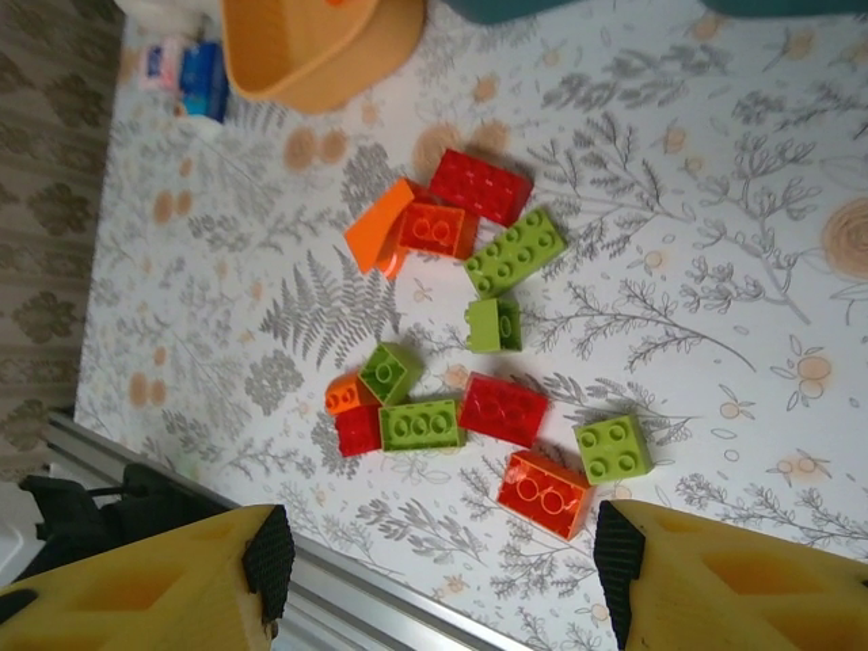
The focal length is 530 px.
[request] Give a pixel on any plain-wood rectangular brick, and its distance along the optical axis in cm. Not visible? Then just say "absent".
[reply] absent
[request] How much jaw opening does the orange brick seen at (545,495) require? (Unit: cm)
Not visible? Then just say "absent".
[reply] Approximately 3.5 centimeters.
